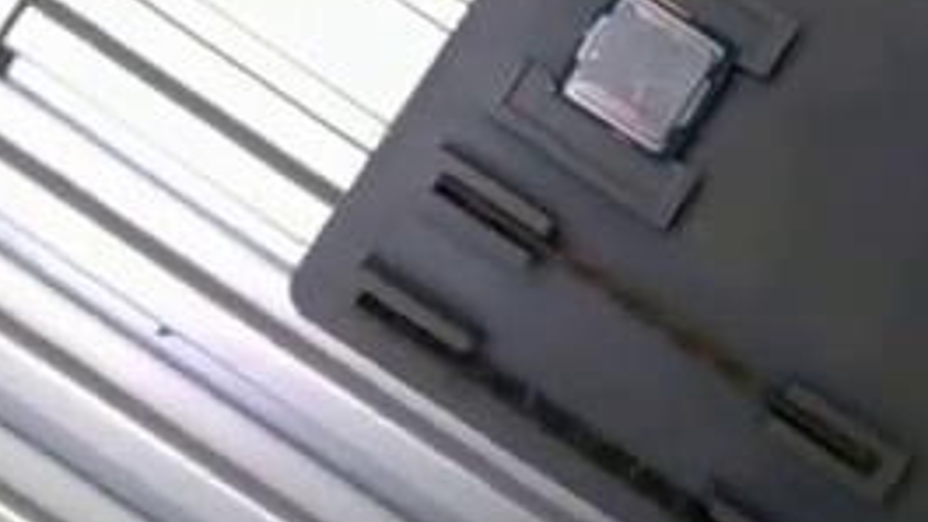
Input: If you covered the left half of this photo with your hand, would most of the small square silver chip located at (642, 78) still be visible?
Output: yes
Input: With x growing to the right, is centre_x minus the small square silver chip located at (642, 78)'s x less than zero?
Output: yes
